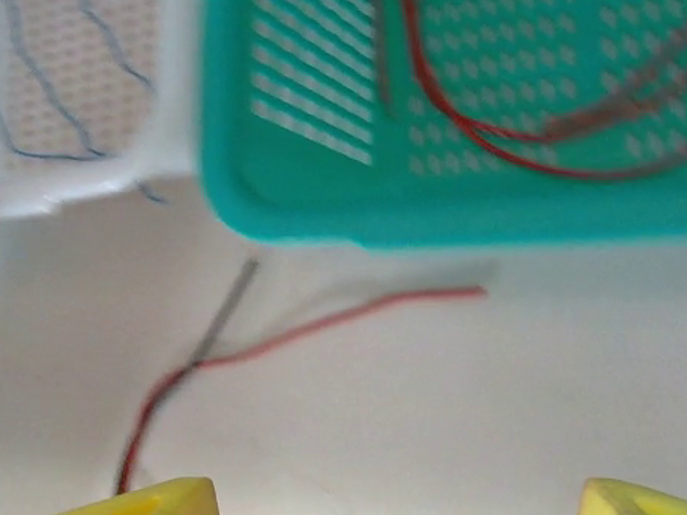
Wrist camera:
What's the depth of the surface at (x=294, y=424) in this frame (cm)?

Looks like 30.5cm.

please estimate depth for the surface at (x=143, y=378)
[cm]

Close to 34.6cm.

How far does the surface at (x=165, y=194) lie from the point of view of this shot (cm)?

35.7cm, roughly.

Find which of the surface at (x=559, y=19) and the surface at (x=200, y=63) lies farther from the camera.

The surface at (x=559, y=19) lies farther out.

